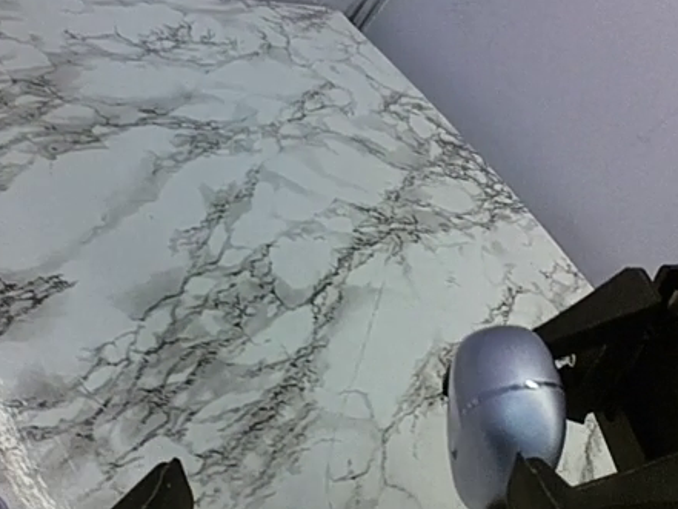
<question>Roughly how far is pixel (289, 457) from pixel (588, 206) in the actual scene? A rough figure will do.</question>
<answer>55cm.</answer>
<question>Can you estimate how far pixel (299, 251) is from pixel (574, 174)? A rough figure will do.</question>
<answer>45cm.</answer>
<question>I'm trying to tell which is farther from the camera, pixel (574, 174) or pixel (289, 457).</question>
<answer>Pixel (574, 174).</answer>
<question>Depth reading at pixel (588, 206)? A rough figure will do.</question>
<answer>66cm.</answer>
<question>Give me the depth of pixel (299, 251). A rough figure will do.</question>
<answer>39cm.</answer>
